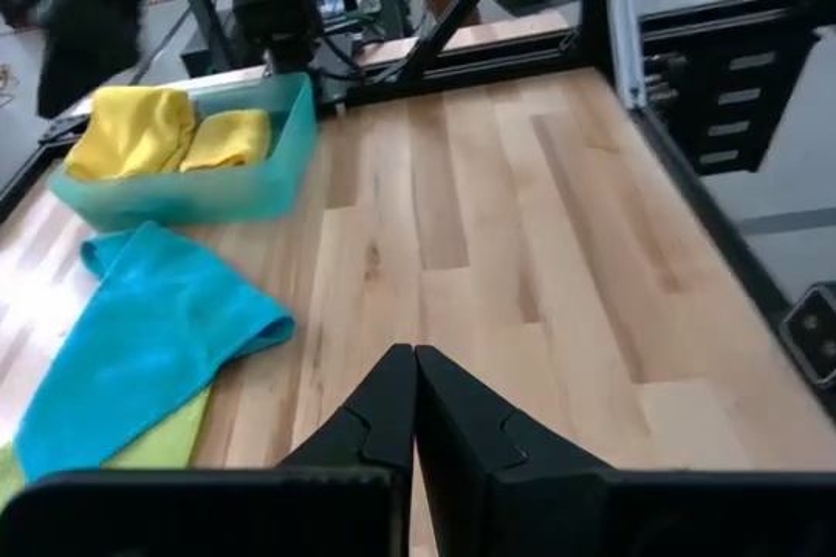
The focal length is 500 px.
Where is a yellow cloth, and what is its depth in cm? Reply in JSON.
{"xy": [132, 144], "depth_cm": 54.5}
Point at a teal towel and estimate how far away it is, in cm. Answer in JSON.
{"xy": [177, 316], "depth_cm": 39.6}
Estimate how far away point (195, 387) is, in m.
0.362
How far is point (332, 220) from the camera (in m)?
0.477
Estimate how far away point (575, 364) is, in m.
0.324
